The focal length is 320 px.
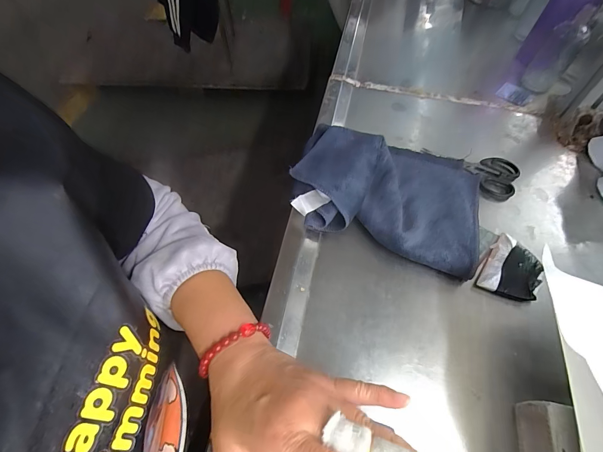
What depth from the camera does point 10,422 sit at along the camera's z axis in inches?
6.41

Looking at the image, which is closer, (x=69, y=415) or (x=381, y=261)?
(x=69, y=415)

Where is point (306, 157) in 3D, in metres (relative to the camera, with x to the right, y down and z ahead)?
(0.007, -0.098, 0.455)

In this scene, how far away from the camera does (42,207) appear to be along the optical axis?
0.601 feet

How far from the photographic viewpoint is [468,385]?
0.313 meters

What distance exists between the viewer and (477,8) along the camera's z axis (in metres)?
0.732

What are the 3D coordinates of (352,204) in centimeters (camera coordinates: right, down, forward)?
(6.1, -2.6, 38.4)

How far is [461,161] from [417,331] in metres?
0.266

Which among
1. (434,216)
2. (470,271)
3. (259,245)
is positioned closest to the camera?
(470,271)

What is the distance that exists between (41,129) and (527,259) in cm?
47.9

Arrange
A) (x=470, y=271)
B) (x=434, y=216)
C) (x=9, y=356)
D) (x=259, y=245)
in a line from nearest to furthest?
(x=9, y=356), (x=470, y=271), (x=434, y=216), (x=259, y=245)

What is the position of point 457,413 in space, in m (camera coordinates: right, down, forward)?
(0.147, 0.176, 0.302)

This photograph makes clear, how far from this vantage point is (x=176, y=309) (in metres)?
0.287

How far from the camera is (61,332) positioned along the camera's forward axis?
0.190 m

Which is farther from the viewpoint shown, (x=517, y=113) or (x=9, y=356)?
(x=517, y=113)

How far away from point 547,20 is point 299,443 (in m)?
0.749

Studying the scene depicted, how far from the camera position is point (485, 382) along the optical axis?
0.317m

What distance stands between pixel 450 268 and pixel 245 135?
117.6cm

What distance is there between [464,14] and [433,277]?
706 mm

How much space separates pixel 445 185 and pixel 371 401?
1.006 feet

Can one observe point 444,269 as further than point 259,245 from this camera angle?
No

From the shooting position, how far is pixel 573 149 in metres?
0.490

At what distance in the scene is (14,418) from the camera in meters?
0.165
